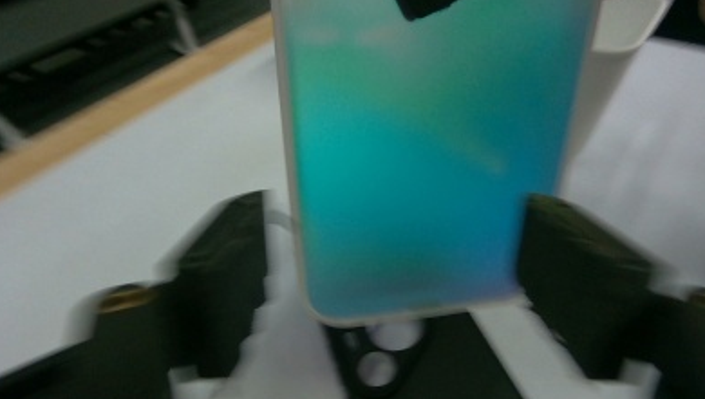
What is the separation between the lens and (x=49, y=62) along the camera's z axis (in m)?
1.810

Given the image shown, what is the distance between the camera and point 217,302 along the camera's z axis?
7.1 cm

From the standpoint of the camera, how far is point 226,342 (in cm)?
7.6

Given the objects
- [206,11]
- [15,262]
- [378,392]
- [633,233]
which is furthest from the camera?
[206,11]

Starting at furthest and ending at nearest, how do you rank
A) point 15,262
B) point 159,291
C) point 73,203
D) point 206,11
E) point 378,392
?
point 206,11 > point 73,203 > point 15,262 > point 378,392 > point 159,291

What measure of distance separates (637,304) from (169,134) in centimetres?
36.9

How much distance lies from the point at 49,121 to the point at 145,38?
64.1 cm

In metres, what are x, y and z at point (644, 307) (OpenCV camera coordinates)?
(0.044, 0.016, 0.058)

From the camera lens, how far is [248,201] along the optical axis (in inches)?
3.78

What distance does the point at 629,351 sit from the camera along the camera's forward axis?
0.060 metres

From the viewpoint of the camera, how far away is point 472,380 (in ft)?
0.611

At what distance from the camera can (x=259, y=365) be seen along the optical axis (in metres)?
0.209

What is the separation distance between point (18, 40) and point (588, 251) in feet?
5.822

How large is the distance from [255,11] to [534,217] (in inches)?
89.71

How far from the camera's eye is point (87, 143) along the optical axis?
0.388 metres

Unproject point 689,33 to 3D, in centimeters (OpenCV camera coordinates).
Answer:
(35.7, -17.6, 41.1)

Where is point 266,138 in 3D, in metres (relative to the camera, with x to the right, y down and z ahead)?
(-0.073, -0.052, 0.338)

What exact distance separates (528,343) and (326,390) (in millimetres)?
109

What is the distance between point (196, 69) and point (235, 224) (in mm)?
438

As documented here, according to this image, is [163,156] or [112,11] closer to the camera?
[163,156]

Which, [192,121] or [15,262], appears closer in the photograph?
[15,262]

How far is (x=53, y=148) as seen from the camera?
0.387m

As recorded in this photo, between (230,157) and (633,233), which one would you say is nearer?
(633,233)
